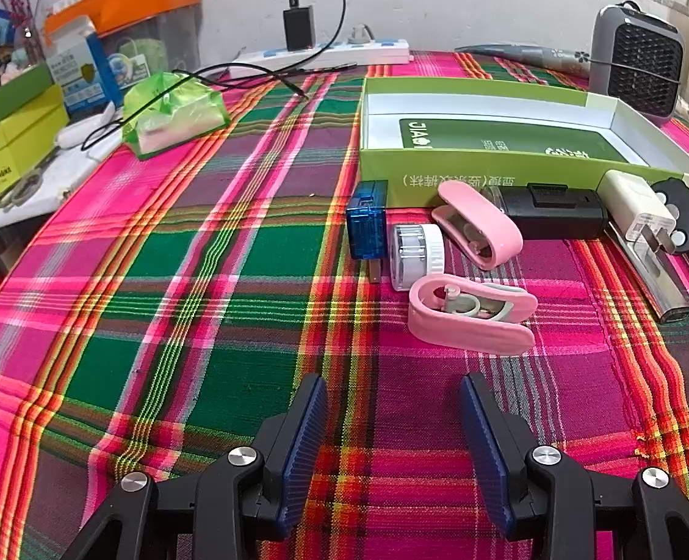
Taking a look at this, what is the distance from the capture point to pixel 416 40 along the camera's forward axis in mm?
609

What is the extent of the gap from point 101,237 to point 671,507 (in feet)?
0.985

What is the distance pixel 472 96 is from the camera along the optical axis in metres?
0.278

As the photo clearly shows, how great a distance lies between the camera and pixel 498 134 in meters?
0.258

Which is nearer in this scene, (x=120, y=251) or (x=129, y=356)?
(x=129, y=356)

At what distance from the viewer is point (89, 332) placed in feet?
0.525

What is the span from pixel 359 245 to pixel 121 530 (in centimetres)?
12.4

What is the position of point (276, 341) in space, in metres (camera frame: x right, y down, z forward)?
(-0.027, 0.024, 0.146)

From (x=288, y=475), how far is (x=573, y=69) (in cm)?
61.6

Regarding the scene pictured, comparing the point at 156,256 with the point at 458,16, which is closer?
the point at 156,256

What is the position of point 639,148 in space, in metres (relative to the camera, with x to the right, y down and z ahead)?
(0.249, -0.118, 0.235)

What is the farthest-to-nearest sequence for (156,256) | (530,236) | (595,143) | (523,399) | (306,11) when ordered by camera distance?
1. (306,11)
2. (595,143)
3. (156,256)
4. (530,236)
5. (523,399)

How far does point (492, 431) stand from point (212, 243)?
168 millimetres

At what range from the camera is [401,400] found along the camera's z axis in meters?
0.122

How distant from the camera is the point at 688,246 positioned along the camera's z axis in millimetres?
147

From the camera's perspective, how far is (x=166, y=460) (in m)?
0.112

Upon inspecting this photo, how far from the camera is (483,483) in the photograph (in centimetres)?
8.0
